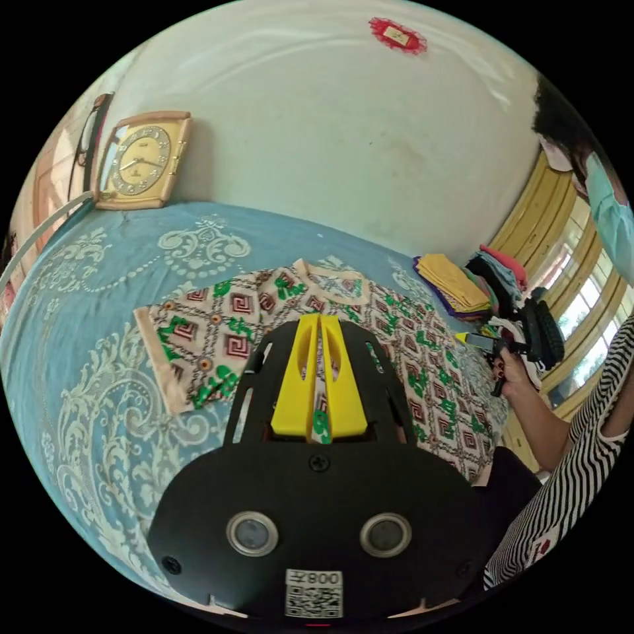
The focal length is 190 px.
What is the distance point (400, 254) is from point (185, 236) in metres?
1.38

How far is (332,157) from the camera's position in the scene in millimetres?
757

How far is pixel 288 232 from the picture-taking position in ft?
2.55

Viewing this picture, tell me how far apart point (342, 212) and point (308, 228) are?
11.64 inches

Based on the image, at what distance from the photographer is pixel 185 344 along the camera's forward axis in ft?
1.00

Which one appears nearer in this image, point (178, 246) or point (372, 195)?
point (178, 246)

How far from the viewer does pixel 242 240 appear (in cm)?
61.6

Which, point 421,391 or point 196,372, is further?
point 421,391

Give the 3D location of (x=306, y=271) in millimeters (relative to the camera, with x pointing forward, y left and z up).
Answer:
(604, 51, 167)

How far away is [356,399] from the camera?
72mm

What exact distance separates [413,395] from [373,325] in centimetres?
24.1

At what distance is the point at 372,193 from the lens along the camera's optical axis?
95.9cm

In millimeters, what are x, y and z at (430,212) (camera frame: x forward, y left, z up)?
(1090, -813, 812)

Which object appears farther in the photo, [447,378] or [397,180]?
[397,180]

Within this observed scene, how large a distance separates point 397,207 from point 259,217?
89.2 cm

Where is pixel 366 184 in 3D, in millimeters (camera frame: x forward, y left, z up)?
(909, -268, 818)

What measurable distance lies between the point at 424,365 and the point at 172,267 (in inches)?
32.37

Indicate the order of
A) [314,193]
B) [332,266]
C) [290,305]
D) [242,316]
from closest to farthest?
[242,316] → [290,305] → [332,266] → [314,193]

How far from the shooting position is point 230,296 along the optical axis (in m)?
0.42

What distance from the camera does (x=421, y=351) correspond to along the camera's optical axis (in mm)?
586

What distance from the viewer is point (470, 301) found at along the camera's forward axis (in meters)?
0.93

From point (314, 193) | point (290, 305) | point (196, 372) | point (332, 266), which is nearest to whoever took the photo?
point (196, 372)

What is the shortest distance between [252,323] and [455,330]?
39.33 inches
